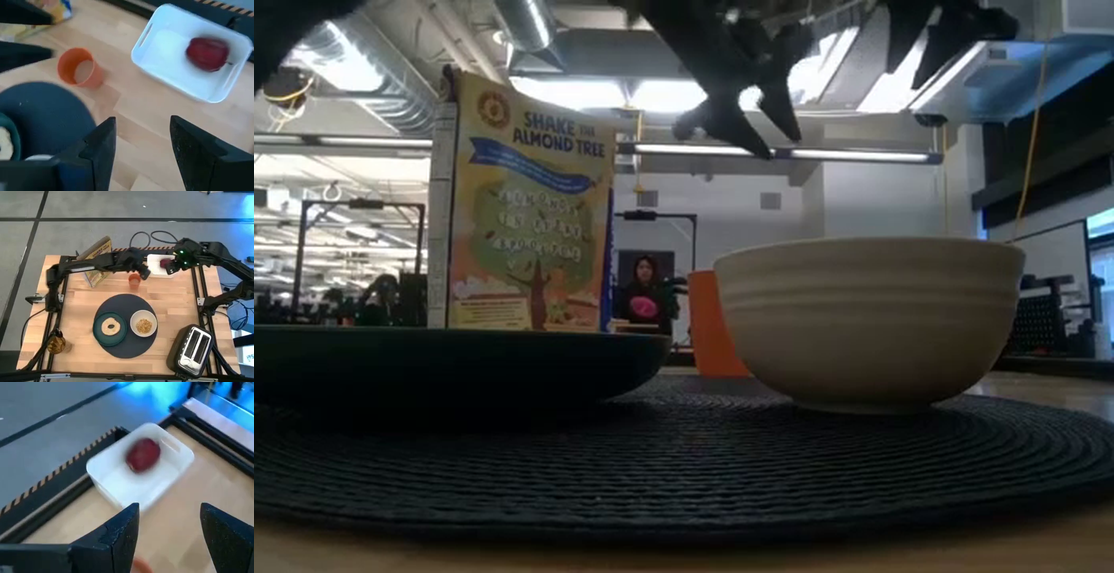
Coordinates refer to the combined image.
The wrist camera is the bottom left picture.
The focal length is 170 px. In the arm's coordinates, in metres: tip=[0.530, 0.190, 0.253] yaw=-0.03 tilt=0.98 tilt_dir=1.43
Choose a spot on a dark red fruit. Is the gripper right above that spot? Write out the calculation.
Dark red fruit: at (142, 454)
Where the gripper would land: (142, 559)
Error right in the image ~ -0.006 m
Error up in the image ~ 0.219 m
Image right, in the arm's axes = (cos(yaw), sin(yaw)) = (cos(-0.03), sin(-0.03)) = (1.000, -0.030)
Image up, in the arm's axes = (-sin(yaw), cos(yaw)) = (0.030, 1.000)
Move = error right * image right + error up * image up = -0.006 * (1.000, -0.030) + 0.219 * (0.030, 1.000) = (0.001, 0.219) m
Goal = tip + move = (0.530, 0.190) + (0.001, 0.219) = (0.531, 0.409) m
Distance to move = sqrt(0.001**2 + 0.219**2) = 0.219 m
Lined up (within 0.02 m)? 0.219 >= 0.02, so no
